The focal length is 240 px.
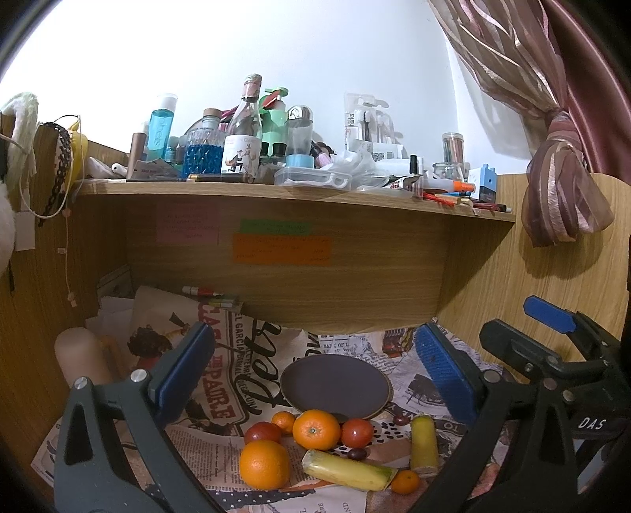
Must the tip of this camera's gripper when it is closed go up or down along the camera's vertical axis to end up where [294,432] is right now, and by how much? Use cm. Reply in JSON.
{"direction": "down", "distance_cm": 20.2}

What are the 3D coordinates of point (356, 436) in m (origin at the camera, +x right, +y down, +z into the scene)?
(0.054, 0.240, 0.251)

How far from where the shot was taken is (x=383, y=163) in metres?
0.35

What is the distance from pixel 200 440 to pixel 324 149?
19.95 inches

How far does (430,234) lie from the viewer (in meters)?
0.56

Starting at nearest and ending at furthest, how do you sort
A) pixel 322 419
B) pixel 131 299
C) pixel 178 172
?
pixel 322 419
pixel 178 172
pixel 131 299

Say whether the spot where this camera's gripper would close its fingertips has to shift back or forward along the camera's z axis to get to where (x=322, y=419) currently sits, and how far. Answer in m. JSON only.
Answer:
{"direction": "forward", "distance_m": 0.133}

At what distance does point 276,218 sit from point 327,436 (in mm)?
399

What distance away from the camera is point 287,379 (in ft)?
1.30

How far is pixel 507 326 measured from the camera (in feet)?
0.31

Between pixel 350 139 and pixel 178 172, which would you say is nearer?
pixel 178 172

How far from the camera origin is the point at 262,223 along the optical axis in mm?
482

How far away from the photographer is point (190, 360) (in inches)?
3.04

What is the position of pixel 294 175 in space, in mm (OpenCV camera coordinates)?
(-23, -88, 258)

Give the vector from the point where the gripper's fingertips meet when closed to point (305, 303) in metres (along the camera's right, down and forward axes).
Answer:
(-0.021, 0.073, 0.399)

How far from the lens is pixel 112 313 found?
312mm

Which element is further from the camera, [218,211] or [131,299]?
[218,211]

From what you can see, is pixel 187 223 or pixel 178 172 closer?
pixel 178 172

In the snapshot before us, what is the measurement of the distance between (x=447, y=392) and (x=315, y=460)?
23.8 centimetres

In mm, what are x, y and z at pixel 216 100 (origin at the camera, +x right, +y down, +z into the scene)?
(-218, -340, 424)

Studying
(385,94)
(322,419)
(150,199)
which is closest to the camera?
(322,419)

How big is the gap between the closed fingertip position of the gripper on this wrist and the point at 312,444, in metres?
0.23

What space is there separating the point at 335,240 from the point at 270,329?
227 mm

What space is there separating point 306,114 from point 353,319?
0.45m

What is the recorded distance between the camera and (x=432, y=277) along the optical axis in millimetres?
581

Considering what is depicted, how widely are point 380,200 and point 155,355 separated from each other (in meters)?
0.43

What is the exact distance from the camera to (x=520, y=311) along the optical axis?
32.7 centimetres
